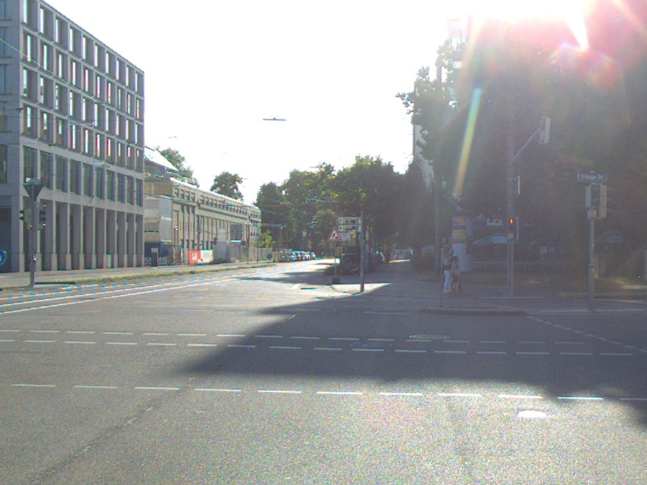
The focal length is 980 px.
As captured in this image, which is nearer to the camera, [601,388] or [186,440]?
[186,440]

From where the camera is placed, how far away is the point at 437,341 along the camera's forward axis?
1780 centimetres

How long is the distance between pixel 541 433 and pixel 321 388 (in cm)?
350

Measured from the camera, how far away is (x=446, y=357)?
602 inches

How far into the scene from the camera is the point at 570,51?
44993mm

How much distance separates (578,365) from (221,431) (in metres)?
7.18

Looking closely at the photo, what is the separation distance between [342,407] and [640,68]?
1470 inches

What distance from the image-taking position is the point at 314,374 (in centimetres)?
1296

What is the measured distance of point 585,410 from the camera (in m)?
10.1

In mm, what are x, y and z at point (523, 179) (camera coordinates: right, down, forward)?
(9064, -2709, 43883)

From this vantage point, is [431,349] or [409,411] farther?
[431,349]

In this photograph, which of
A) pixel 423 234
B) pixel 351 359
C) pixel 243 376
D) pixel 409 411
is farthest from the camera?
pixel 423 234

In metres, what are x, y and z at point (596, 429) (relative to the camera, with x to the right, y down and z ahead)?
(2.59, 1.70, 9.09)

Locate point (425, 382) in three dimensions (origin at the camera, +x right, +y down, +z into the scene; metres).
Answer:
(1.29, 1.69, 12.35)

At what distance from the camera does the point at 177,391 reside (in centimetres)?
1127

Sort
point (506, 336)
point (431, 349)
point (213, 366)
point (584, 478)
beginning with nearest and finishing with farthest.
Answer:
1. point (584, 478)
2. point (213, 366)
3. point (431, 349)
4. point (506, 336)

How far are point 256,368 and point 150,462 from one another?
6142mm

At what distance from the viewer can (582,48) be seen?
147 feet

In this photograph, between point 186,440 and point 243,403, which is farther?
point 243,403

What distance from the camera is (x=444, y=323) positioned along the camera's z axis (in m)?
21.8

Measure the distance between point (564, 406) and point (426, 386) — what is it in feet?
6.61

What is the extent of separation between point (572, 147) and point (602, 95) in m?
3.08

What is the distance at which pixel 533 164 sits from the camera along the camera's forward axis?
4401cm
